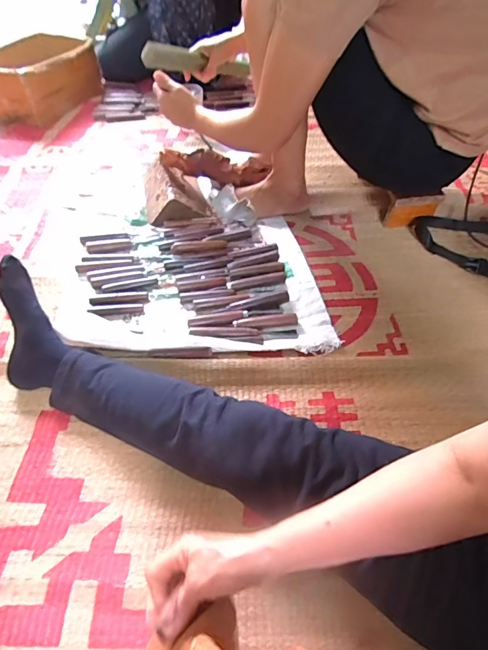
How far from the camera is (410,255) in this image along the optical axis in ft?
2.728

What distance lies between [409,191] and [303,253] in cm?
23.5

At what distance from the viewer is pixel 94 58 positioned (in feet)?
4.005

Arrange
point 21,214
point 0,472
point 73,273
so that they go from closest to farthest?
point 0,472, point 73,273, point 21,214

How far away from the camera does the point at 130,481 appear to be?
21.93 inches

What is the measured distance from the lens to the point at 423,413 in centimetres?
61.1

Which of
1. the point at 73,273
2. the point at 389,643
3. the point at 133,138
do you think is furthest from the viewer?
the point at 133,138

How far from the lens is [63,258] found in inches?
32.31

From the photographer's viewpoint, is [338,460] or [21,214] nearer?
[338,460]

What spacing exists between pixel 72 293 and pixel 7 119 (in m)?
0.737

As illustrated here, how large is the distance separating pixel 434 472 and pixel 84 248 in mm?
746

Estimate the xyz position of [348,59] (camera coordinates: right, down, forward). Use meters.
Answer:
(0.158, -0.400, 0.605)

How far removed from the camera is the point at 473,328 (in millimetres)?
716

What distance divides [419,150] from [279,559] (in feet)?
2.179

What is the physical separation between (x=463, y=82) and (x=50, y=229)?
32.81 inches

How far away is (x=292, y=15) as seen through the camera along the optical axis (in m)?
0.534

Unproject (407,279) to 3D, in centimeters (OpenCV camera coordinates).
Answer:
(32.3, -8.9, 78.9)

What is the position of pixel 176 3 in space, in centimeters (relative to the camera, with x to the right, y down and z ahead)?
(-19.9, -94.8, 118.2)

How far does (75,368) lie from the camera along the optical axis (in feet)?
1.958

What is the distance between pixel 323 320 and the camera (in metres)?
0.724

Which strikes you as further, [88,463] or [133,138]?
[133,138]

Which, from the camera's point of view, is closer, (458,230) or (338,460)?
(338,460)

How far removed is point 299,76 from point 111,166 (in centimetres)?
60.6
